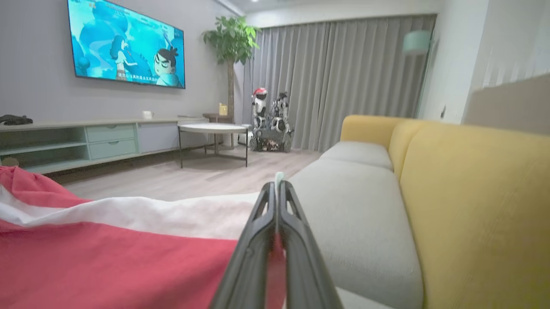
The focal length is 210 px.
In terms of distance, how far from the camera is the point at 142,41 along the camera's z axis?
7.154 feet

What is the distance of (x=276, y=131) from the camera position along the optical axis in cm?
353.4

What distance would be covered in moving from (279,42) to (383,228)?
12.834ft

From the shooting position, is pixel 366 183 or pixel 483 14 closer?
pixel 366 183

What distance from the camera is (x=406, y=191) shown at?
101.2 centimetres

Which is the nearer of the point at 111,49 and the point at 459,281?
the point at 459,281

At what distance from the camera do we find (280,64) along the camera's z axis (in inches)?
148.09

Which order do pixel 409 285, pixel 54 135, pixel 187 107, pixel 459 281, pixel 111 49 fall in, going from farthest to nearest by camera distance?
pixel 187 107 → pixel 111 49 → pixel 54 135 → pixel 409 285 → pixel 459 281

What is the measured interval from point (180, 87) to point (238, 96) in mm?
1363

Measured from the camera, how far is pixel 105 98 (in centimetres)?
202.3

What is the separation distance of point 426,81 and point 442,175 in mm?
2948

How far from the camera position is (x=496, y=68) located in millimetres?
1192

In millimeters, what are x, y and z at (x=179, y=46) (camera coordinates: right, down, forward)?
(-1200, -1573, 2611)

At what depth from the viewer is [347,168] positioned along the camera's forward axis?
1.292 m

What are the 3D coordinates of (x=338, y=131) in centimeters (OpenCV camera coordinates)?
(106.9, -68.3, 358.7)

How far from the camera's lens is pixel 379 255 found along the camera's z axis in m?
0.545

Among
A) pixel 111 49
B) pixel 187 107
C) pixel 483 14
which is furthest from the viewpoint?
pixel 187 107

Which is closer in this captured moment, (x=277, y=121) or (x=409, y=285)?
(x=409, y=285)

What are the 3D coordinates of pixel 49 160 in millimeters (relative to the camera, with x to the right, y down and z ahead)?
(-1839, -91, 1646)

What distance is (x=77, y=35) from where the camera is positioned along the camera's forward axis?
5.487 ft

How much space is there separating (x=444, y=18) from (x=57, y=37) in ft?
12.492

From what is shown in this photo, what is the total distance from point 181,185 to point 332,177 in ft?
4.465

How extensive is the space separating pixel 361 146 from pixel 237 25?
258.6 centimetres
